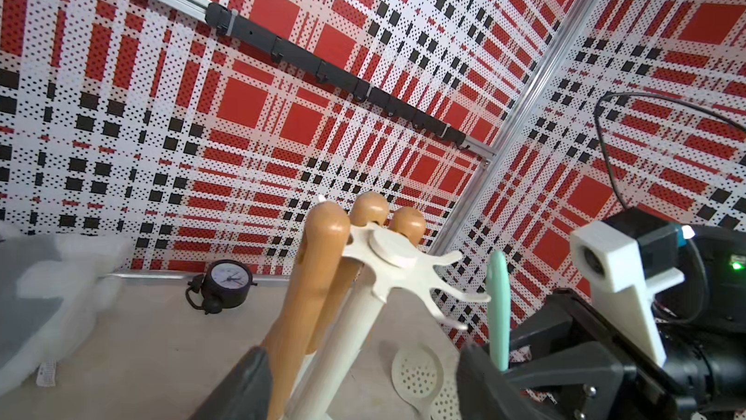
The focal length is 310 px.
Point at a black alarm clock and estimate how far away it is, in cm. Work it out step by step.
Pixel: (223, 286)
Edge pixels: (206, 271), (236, 306)
Size in pixels = √((236 - 206)² + (306 - 271)²) = 46 px
Actual size ≈ 8.4 cm
Distance from the camera = focal length · actual size / size in pixels = 310 · 8.4 / 46 = 56.6 cm
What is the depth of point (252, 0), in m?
0.470
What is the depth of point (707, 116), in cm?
58.7
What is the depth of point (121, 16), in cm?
41.5
